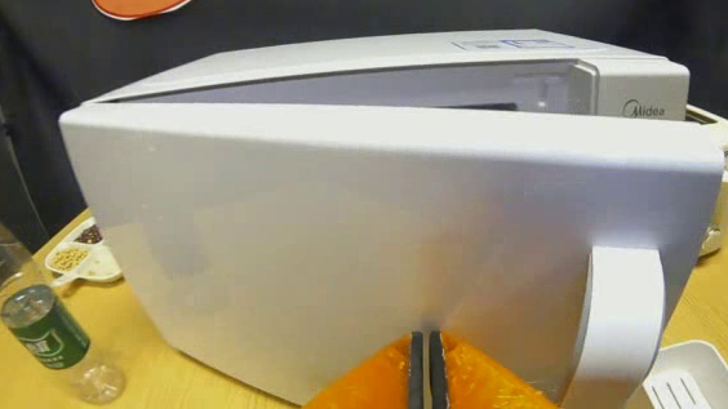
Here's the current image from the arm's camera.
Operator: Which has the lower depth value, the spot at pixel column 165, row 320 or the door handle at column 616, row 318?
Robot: It's the door handle at column 616, row 318.
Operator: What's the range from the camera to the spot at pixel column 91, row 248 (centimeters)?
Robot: 46.1 cm or so.
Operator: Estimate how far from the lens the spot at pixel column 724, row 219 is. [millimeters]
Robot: That's 290 mm.
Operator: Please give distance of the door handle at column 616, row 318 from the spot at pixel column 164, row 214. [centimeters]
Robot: 18.9 cm
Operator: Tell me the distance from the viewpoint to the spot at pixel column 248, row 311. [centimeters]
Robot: Depth: 20.1 cm.
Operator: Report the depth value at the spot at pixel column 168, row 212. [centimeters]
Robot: Maybe 18.1 cm.
